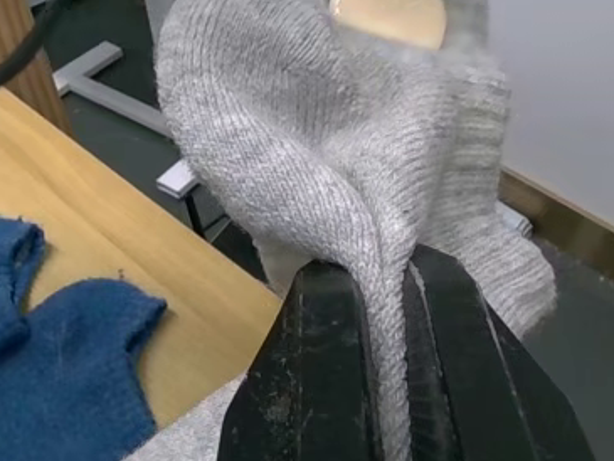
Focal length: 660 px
Prompt: I'm checking: point (488, 337) further than 10 cm from the camera? Reply YES or NO.
Response: NO

Prompt: I'm checking: point (401, 24) further than 7.3 cm from the camera? Reply YES or NO.
Response: YES

Prompt: I'm checking: point (362, 100) further than 4.9 cm from the camera? Reply YES or NO.
Response: YES

Prompt: I'm checking: point (254, 160) further than 6 cm from the camera? Reply YES or NO.
Response: YES

Prompt: I'm checking: point (303, 88) further than 4.7 cm from the camera? Reply YES or NO.
Response: YES

Prompt: I'm checking: point (24, 318) further than 70 cm from the camera? Reply YES or NO.
Response: NO

Prompt: Give the depth of point (238, 125) relative to the camera. (in centimetres)
Response: about 10.1 cm

